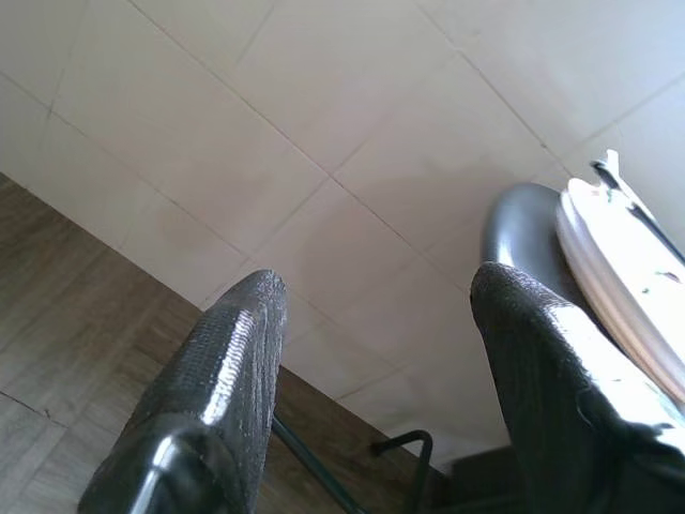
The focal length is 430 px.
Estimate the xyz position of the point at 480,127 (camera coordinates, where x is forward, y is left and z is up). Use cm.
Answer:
(56.8, -18.0, 16.3)

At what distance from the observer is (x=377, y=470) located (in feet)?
3.186

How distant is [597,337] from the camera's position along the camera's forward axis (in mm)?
66

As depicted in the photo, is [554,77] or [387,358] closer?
[554,77]

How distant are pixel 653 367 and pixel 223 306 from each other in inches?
13.33

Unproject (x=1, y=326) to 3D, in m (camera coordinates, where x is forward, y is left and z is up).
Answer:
(0.671, 0.531, -0.114)

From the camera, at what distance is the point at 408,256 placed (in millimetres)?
717

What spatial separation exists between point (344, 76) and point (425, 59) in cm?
10.3

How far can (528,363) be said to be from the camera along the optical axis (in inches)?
2.83

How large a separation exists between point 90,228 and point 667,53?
0.934m

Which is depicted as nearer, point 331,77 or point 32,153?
point 331,77

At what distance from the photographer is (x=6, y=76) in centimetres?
65.9

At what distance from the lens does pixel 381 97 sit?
22.21 inches

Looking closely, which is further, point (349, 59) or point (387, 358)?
point (387, 358)

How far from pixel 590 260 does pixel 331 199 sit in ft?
1.357

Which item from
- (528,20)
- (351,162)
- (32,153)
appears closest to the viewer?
(528,20)

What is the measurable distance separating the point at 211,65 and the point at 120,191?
12.55 inches

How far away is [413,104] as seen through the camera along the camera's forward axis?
0.563 meters

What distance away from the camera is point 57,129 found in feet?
2.336

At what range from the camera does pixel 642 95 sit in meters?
0.511

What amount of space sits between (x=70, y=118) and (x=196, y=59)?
0.272 meters

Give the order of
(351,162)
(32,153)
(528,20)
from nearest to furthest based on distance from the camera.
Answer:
(528,20), (351,162), (32,153)

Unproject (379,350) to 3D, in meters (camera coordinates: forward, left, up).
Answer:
(0.862, -0.072, -0.195)
